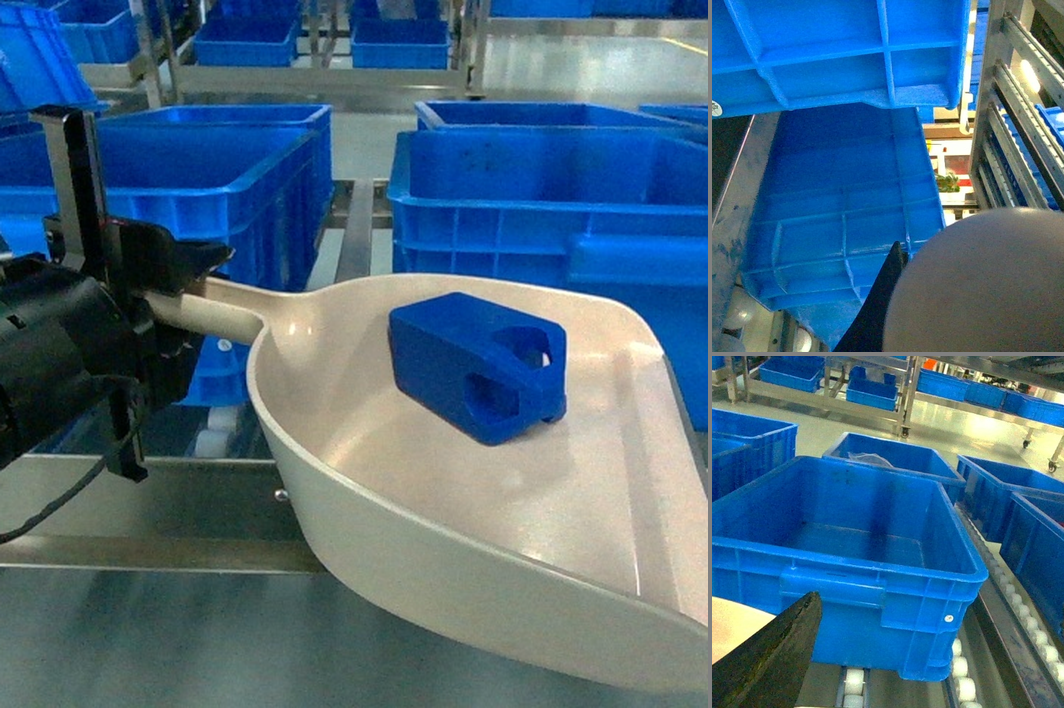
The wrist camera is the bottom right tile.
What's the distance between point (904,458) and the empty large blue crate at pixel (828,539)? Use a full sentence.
Measured in 3D, the distance from point (904,458) to the empty large blue crate at pixel (828,539) is 21.2in.
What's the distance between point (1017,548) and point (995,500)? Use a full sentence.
Measured in 3D, the distance from point (1017,548) to point (995,500) is 6.6in.
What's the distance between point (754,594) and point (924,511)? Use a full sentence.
Measured in 3D, the distance from point (754,594) to point (924,511) is 18.3in.
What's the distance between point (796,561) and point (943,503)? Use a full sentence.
Measured in 3D, the distance from point (796,561) to point (943,503) is 13.1in.
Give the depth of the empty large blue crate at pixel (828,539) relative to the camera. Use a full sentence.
The empty large blue crate at pixel (828,539) lies at roughly 26.5in from the camera.
